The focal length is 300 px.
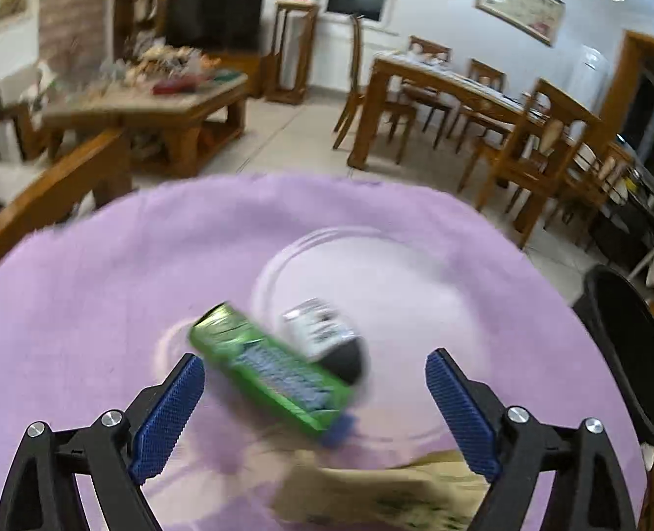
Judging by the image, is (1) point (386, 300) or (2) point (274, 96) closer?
(1) point (386, 300)

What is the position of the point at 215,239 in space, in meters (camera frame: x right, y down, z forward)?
(-0.079, -0.019, 0.205)

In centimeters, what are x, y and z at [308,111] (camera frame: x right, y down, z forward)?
(-16.7, -145.3, 260.3)

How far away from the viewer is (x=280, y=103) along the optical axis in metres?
2.664

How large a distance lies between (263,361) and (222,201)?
0.472 ft

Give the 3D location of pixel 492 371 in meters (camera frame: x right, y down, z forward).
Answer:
(0.111, 0.069, 0.171)

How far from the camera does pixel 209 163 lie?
1.658 m

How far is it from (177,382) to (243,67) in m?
3.214

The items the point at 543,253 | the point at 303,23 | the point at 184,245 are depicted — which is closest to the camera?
the point at 184,245

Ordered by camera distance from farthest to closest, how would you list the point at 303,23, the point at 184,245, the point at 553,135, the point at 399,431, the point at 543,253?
the point at 303,23 > the point at 543,253 > the point at 553,135 > the point at 184,245 > the point at 399,431

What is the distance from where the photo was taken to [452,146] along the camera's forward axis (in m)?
2.754

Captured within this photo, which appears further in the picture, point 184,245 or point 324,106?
point 324,106

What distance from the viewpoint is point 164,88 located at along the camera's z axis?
4.065ft

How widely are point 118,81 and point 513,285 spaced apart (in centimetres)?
241.5

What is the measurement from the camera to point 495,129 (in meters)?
2.395

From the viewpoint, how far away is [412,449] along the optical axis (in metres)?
0.136

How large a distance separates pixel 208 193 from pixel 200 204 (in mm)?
14

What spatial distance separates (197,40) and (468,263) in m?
3.578

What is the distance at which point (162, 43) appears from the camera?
7.842ft

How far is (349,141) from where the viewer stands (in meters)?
2.202

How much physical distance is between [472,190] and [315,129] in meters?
1.331

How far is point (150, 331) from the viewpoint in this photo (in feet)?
0.515

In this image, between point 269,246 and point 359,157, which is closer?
point 269,246
